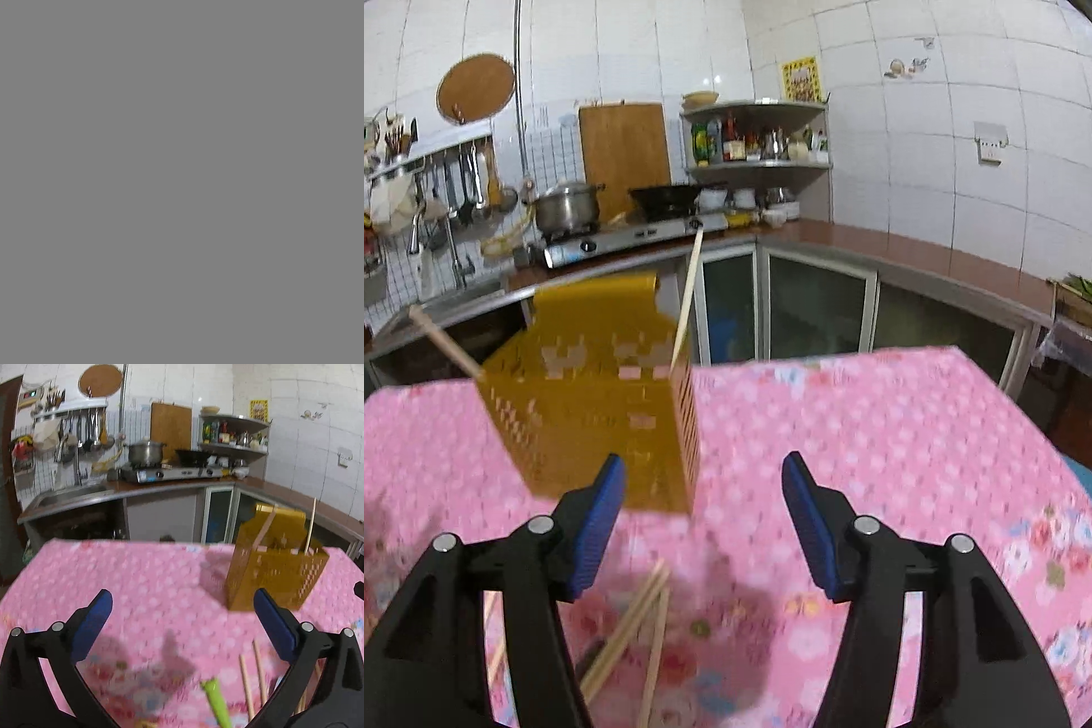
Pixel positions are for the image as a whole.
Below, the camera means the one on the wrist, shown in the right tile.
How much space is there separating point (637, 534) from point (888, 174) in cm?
164.8

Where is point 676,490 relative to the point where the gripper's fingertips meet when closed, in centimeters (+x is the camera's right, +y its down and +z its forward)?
(-2.8, 5.4, 11.0)

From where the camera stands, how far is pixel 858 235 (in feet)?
4.263

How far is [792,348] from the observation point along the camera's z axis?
1.448 meters

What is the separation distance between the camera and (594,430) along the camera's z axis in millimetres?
212

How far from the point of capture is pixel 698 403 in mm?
377

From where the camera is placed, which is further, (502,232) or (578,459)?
(502,232)

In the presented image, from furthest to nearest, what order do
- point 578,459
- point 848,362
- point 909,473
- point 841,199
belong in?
point 841,199 > point 848,362 > point 909,473 > point 578,459

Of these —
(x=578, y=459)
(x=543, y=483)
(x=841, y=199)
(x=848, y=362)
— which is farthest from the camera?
(x=841, y=199)

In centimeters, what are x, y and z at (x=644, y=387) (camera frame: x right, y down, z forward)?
(-4.8, 1.3, 19.4)

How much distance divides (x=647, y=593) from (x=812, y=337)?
1231 millimetres

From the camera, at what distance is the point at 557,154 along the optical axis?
119.6 centimetres

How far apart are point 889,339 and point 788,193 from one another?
1076mm

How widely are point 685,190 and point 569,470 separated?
1.272m

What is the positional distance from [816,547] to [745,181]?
6.427 ft

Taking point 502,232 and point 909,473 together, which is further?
point 502,232

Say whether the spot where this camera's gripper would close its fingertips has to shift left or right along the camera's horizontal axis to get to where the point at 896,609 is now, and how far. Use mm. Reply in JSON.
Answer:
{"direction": "right", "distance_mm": 42}

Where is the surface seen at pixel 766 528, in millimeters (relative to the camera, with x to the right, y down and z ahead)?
(31, 124, 239)

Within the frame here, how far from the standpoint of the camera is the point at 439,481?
255mm

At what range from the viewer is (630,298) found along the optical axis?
246 millimetres

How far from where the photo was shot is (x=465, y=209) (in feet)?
3.142

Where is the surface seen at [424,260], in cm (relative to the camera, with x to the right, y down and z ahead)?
(-123.7, -43.7, 96.4)

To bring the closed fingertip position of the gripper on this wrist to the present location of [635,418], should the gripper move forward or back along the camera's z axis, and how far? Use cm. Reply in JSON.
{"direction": "forward", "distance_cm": 7.7}

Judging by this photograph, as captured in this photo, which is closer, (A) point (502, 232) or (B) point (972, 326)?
(B) point (972, 326)

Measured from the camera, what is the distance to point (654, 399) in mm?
198

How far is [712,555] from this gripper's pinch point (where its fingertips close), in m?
0.135

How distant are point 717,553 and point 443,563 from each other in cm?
20.5
